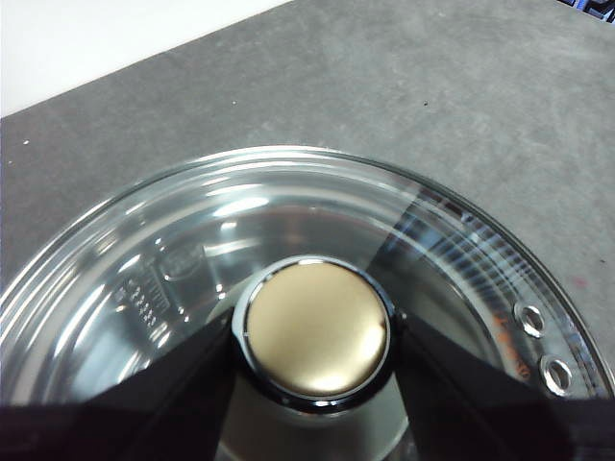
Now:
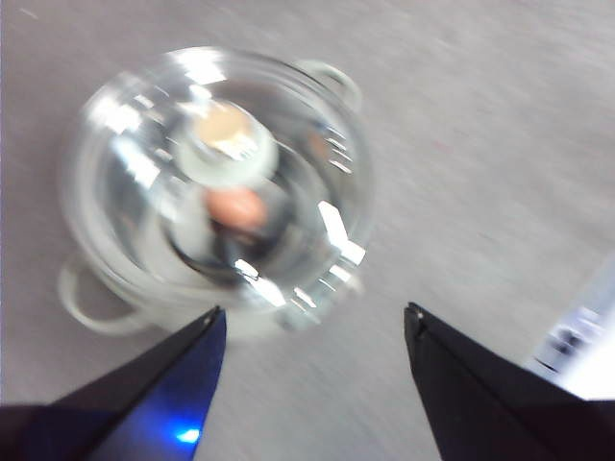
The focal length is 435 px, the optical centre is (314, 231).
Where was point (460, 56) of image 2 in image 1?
[569, 160]
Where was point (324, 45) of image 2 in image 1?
[392, 159]
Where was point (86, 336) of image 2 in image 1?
out of view
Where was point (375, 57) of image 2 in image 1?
[459, 168]
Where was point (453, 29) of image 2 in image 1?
[549, 130]
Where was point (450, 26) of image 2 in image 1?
[545, 127]
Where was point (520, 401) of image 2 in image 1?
on the gripper
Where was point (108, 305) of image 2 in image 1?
out of view
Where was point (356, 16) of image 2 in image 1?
[426, 124]
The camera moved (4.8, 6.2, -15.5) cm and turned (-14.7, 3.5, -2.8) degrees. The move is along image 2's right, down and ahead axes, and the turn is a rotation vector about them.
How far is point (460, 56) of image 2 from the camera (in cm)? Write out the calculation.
Match in image 1: (569, 160)
Lens distortion: small
Corrected for the turn = (569, 160) rotated by (14.7, -3.5, 2.8) degrees = (558, 55)
Parallax in x = 558 - 460 = 98 px
Pixels from centre = 558 - 314 = 244 px
Depth = (focal length × move right - pixels from centre × move ahead) / parallax = (435 × 4.8 - 244 × (-15.5)) / 98 = (2088 - (-3782)) / 98 = 5870 / 98 = 59.9 cm
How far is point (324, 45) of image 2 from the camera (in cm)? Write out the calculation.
Match in image 1: (392, 159)
Lens distortion: small
Corrected for the turn = (392, 159) rotated by (14.7, -3.5, 2.8) degrees = (376, 41)
Parallax in x = 376 - 324 = 52 px
Pixels from centre = 376 - 314 = 62 px
Depth = (focal length × move right - pixels from centre × move ahead) / parallax = (435 × 4.8 - 62 × (-15.5)) / 52 = (2088 - (-961)) / 52 = 3049 / 52 = 58.6 cm
